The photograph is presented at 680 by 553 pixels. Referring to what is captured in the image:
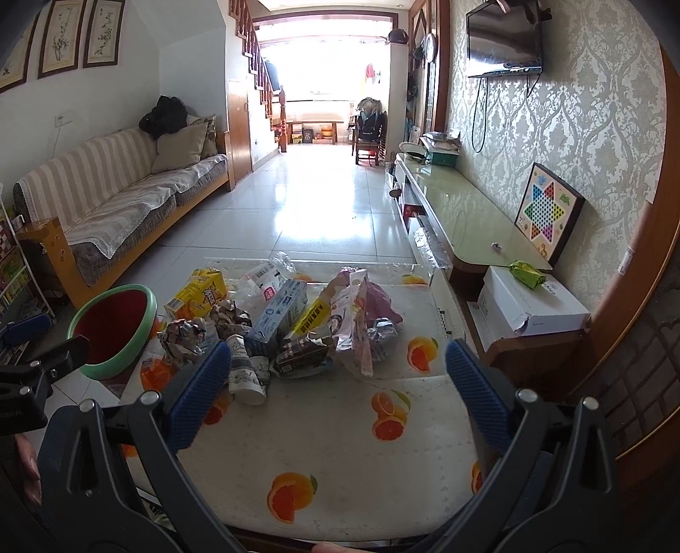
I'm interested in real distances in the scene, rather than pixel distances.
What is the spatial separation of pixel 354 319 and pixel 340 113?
475.5cm

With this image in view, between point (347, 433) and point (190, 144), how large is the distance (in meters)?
2.250

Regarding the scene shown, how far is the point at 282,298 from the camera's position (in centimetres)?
42.3

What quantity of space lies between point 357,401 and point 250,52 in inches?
131.20

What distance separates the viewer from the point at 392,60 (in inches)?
92.06

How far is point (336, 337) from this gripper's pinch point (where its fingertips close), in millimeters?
215

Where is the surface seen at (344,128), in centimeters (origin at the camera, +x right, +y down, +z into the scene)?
(11.7, -257.4, 440.7)

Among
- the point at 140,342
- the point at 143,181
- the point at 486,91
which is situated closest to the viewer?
the point at 140,342

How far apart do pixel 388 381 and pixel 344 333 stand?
103mm

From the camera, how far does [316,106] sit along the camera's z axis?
405.2 cm

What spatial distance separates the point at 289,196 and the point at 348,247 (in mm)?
956

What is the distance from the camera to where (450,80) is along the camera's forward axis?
1.529m

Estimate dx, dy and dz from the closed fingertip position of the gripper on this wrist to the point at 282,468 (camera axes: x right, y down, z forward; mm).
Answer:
(-68, 207, 111)

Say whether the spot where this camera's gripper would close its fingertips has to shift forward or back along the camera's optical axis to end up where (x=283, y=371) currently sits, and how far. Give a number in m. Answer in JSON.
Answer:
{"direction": "forward", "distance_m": 0.193}

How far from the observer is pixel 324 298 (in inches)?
17.43

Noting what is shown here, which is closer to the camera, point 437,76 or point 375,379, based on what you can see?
point 375,379

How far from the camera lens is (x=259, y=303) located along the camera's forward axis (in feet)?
1.561

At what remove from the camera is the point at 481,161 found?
4.129 feet

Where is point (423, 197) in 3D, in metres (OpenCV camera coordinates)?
(0.390, -0.314, 1.118)

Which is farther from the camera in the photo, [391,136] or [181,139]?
[391,136]

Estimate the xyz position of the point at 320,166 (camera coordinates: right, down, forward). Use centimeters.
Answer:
(-21.6, -124.0, 306.0)

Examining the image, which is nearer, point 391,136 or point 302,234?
point 302,234

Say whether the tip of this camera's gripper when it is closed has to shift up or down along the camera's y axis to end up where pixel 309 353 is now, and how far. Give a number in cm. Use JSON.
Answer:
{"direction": "down", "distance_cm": 7.7}

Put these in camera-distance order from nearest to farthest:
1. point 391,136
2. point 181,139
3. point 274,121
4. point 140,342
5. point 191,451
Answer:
point 191,451, point 140,342, point 181,139, point 391,136, point 274,121

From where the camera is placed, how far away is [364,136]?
2970mm

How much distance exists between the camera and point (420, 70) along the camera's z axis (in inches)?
85.97

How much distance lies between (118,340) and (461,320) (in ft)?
3.086
